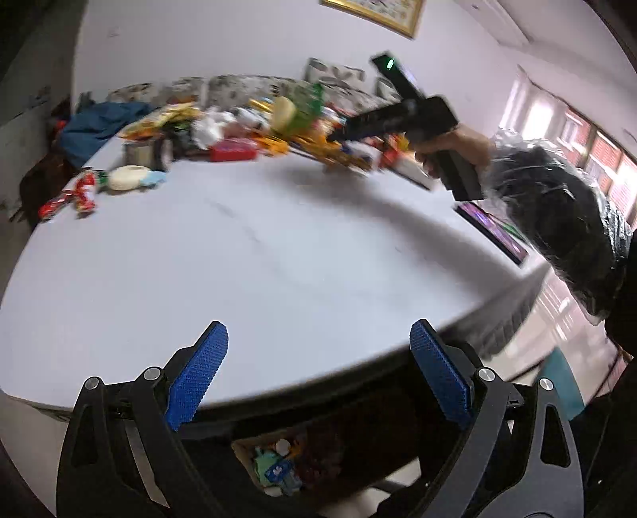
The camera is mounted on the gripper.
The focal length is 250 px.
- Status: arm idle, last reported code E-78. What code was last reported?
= The last reported code was E-78.
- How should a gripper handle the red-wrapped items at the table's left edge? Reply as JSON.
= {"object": "red-wrapped items", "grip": "gentle", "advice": "Close slowly and avoid pushing them off the table edge."}
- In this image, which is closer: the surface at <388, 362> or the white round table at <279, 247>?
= surface at <388, 362>
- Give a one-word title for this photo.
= Clutter
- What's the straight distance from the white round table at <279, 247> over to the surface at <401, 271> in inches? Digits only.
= 4.7
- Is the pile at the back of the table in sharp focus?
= No, the pile of items looks blurry.
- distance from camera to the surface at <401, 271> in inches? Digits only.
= 9.1
